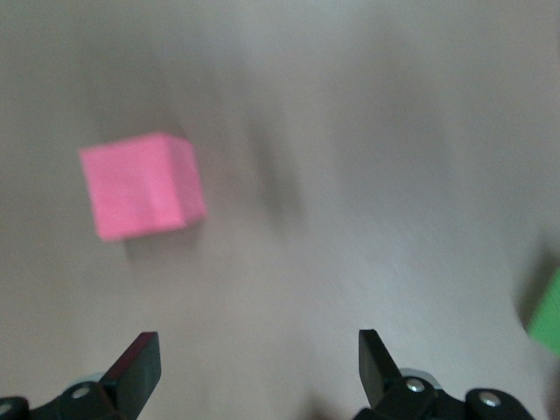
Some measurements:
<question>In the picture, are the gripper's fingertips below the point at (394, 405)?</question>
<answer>No.</answer>
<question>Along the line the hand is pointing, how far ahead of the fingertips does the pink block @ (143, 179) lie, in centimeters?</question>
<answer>6.4 centimeters in the pointing direction.</answer>
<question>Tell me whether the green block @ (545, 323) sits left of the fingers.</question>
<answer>no</answer>
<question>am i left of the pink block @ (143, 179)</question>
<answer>no</answer>
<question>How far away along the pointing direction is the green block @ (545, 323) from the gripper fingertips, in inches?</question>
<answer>Around 3.8 inches forward.</answer>
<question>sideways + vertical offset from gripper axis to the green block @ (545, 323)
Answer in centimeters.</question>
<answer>The gripper should go 22.0 centimeters right and 4.0 centimeters down.</answer>
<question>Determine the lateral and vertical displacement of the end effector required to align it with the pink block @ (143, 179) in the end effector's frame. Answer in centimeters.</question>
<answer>The alignment correction needed for the pink block @ (143, 179) in the gripper's frame is 7.8 centimeters left and 7.3 centimeters up.</answer>
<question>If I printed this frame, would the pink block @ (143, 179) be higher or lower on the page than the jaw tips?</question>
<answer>In the frame, the pink block @ (143, 179) appears higher than the jaw tips.</answer>
